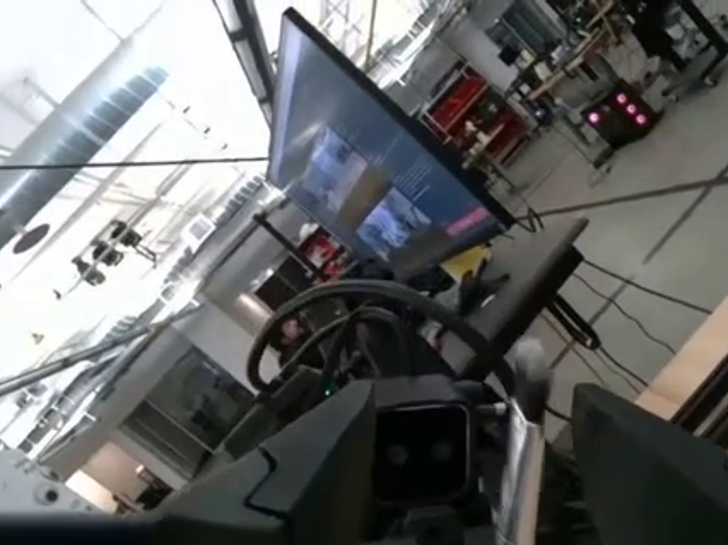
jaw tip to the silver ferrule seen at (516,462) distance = 0.6 inches.
